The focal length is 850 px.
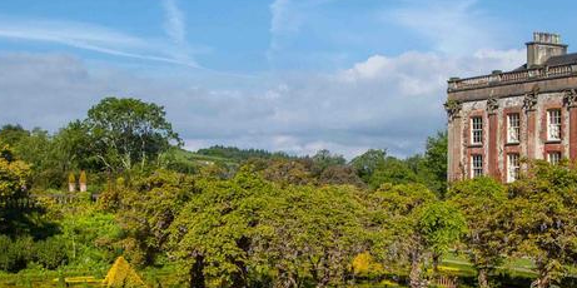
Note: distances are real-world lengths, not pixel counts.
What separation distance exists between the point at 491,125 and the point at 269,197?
26870mm

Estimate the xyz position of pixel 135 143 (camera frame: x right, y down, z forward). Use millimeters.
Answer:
(-12768, -44, 71304)

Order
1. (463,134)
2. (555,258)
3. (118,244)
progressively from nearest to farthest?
(555,258), (118,244), (463,134)

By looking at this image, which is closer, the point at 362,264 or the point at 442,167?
the point at 362,264

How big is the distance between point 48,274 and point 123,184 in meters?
10.6

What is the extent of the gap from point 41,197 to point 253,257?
2903 centimetres

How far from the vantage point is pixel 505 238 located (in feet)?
71.5

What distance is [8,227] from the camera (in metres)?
41.5

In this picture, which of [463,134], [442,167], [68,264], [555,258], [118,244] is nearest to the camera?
[555,258]

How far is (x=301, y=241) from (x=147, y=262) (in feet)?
25.2

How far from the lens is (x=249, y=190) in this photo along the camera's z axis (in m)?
24.1

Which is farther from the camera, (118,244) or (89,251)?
(89,251)

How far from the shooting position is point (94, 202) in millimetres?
50784

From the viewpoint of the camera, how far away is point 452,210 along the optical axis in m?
23.7

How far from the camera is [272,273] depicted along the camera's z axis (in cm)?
2242

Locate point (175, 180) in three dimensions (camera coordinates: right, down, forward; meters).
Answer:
(-3.53, 1.16, 26.73)

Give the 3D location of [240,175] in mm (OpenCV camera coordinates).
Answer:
(-1384, 931, 24806)

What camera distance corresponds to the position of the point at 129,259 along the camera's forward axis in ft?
94.1

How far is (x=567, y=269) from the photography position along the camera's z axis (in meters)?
20.8

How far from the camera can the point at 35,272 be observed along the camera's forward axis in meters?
37.7

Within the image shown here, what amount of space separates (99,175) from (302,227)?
45584mm

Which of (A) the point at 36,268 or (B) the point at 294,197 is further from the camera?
(A) the point at 36,268

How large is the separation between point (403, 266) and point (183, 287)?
6.23 metres
